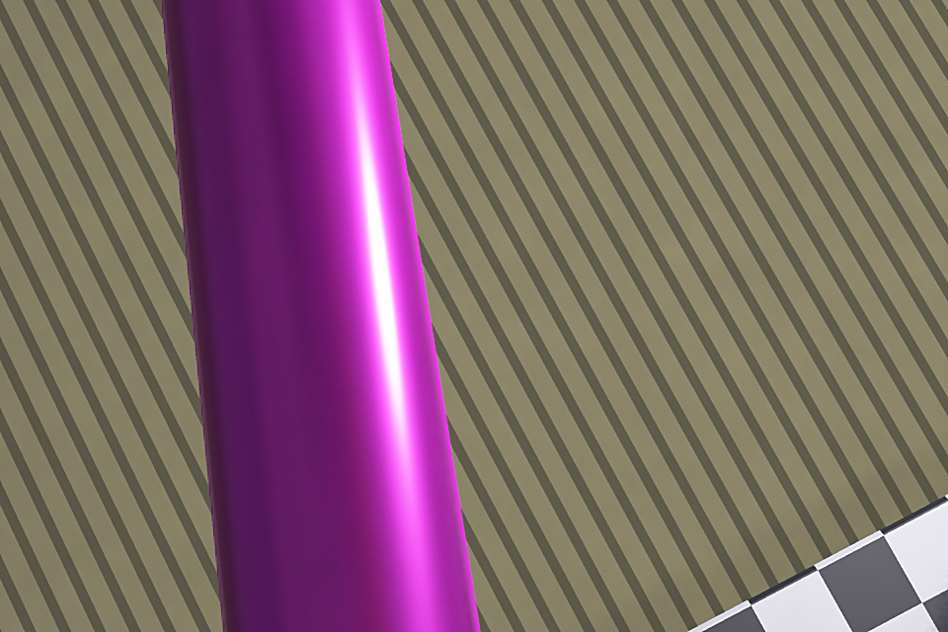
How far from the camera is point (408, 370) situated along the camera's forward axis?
43.7 centimetres

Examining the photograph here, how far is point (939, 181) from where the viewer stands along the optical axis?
5.951ft

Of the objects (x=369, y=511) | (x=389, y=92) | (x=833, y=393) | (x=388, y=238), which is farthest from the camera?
(x=833, y=393)

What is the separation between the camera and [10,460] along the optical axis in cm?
175.6

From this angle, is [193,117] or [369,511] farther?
[193,117]

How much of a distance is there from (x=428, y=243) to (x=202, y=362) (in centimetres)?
135.8

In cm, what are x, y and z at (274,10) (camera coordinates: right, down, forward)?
(-4.3, -6.6, 47.1)

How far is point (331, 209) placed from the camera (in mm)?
447

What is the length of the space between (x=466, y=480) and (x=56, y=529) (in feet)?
1.087

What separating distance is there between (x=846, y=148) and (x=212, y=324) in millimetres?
1432

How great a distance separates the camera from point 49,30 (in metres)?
1.850

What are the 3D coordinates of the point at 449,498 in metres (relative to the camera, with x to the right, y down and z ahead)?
(-0.005, 0.036, 0.431)

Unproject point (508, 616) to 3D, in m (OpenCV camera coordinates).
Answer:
(0.027, 0.239, 1.723)

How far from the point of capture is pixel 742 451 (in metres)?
1.756

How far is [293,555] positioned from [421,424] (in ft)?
0.131

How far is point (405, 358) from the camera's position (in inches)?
17.24

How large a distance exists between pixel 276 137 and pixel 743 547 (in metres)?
1.326

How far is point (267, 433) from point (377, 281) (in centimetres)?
4.1

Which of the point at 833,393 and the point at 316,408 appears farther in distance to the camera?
the point at 833,393

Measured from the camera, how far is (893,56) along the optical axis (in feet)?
6.043

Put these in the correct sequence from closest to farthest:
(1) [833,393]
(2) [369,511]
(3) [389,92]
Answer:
(2) [369,511] → (3) [389,92] → (1) [833,393]

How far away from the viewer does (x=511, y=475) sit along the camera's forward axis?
68.97 inches
